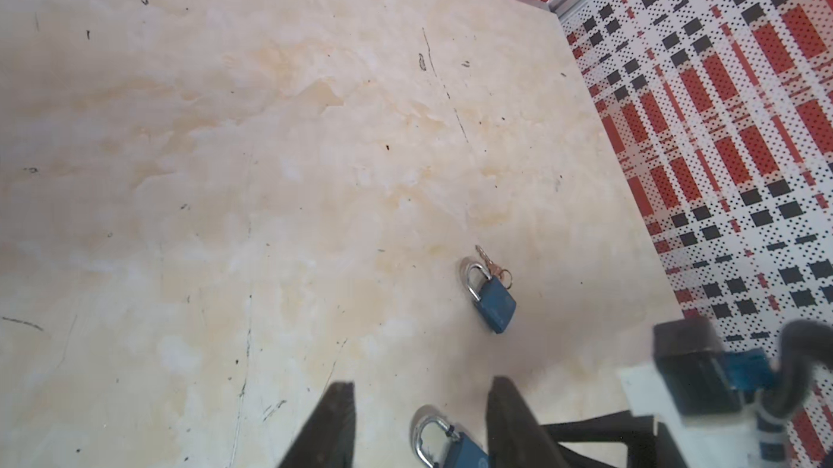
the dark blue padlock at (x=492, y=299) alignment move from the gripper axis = right by 7.1 cm / down by 17.6 cm
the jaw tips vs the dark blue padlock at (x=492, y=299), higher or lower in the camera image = lower
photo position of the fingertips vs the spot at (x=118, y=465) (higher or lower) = higher
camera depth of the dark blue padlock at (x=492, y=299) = 37.3 cm
